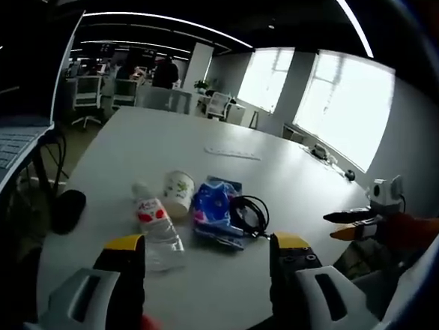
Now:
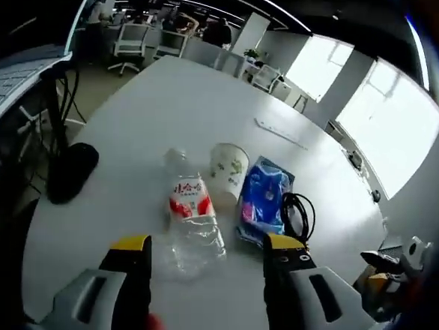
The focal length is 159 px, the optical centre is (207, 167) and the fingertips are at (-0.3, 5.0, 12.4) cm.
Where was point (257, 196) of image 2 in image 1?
[208, 205]
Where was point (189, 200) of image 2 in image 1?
[149, 211]
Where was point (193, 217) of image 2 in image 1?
[154, 221]
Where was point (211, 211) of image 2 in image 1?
[166, 216]
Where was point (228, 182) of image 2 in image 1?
[176, 197]
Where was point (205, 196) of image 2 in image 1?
[160, 207]
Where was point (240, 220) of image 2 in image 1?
[194, 224]
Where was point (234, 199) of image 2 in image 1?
[184, 209]
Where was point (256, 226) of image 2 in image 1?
[208, 225]
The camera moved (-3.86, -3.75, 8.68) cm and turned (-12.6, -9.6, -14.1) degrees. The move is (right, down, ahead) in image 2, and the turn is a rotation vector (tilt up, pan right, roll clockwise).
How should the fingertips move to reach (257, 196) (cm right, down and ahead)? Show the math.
Match in image 1: (208, 205)
Lens distortion: too large to triangulate
Depth ≈ 25.6 cm
Right of the camera ≈ 8.4 cm
Down from the camera ≈ 4.8 cm
Offset = (right, down, depth) - fingertips = (8.4, 4.8, 25.6) - (-0.3, 5.0, 12.4) = (8.7, -0.2, 13.2) cm
Between the fingers? no
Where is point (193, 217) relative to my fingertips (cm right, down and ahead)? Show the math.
Match in image 1: (154, 221)
Lens distortion: small
Corrected for the turn = (154, 221) rotated by (12.6, 9.6, 14.1) degrees = (177, 173)
Parallax in y = 173 - 217 = -44 px
Pixels from centre = 173 - 167 = 6 px
Depth = (focal length · move down - pixels from centre · move ahead) / parallax = (159 · (-3.75) - 6 · 8.68) / (-44) = (-596.25 - 52.08) / (-44) = -648.33 / (-44) = 14.7 cm
Right of the camera = (x - centre x) · depth / focal length = (193 - 207) · 14.7 / 159 = -1.3 cm
Down from the camera = (y - centre y) · depth / focal length = (217 - 167) · 14.7 / 159 = 4.6 cm
Offset = (right, down, depth) - fingertips = (-1.3, 4.6, 14.7) - (-0.3, 5.0, 12.4) = (-1.0, -0.4, 2.3) cm
Between the fingers? no
